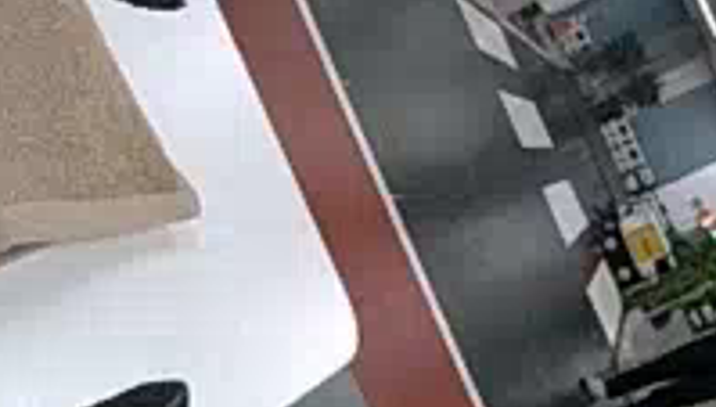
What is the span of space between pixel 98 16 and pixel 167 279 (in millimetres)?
162

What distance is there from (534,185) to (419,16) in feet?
6.438

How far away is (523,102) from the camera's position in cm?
777.3

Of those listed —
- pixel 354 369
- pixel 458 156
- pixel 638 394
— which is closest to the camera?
pixel 354 369

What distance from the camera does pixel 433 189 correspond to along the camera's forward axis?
3835mm

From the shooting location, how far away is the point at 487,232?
4.407 metres

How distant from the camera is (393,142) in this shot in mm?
3606

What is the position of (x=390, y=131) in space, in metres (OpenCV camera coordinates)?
(0.163, -0.333, 3.640)

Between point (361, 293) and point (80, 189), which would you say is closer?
point (80, 189)

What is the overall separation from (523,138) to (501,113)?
467 millimetres

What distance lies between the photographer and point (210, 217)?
473mm

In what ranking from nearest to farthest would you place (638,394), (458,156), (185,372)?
1. (185,372)
2. (458,156)
3. (638,394)

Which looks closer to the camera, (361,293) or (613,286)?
(361,293)

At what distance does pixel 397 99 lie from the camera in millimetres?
3950

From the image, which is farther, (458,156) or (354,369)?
(458,156)

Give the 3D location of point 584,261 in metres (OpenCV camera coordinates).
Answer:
(2.107, 0.536, 7.028)

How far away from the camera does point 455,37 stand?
6.088 m

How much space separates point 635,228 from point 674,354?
3.801 meters

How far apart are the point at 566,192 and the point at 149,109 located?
25.642 ft

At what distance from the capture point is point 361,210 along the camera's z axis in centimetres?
291.1

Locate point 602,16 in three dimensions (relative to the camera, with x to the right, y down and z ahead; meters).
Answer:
(4.293, -3.292, 13.169)

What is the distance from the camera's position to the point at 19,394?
31.4 cm

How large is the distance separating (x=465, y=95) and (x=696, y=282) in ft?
13.855
